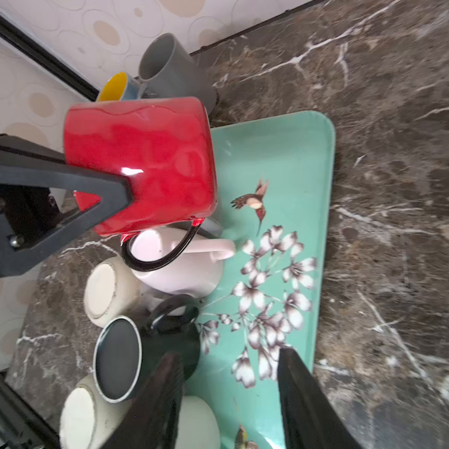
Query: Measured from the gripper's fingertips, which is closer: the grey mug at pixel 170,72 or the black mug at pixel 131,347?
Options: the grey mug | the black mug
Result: the black mug
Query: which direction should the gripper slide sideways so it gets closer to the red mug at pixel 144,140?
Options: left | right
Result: left
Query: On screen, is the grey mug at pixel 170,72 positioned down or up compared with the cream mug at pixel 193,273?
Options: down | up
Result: up
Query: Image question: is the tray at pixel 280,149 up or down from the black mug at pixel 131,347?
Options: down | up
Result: up
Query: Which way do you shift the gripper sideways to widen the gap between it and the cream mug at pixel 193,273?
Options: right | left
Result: right
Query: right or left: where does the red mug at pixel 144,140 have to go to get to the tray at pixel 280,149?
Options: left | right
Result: right
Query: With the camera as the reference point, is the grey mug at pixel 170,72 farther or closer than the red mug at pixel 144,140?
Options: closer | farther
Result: farther
